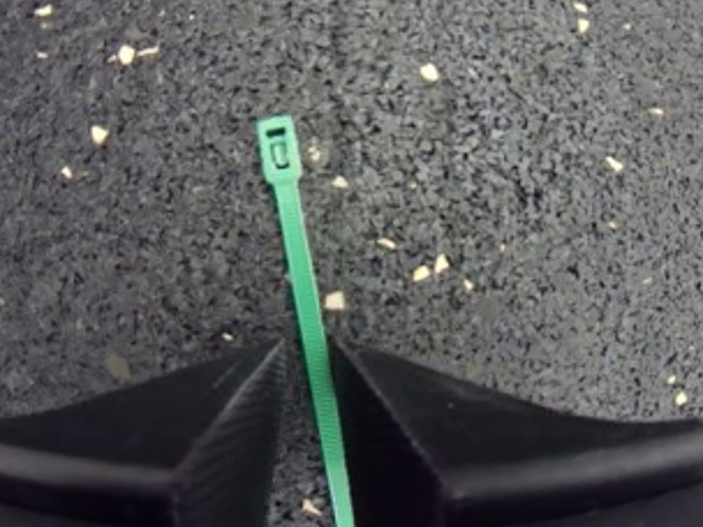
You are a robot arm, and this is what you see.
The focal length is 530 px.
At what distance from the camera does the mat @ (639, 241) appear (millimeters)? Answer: 124 millimeters.
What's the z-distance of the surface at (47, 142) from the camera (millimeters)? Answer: 115 millimeters.
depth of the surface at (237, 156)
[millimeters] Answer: 118 millimeters.
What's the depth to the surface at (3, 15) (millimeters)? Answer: 115 millimeters.
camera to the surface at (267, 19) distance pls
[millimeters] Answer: 120 millimeters.
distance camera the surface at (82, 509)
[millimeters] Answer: 38 millimeters.
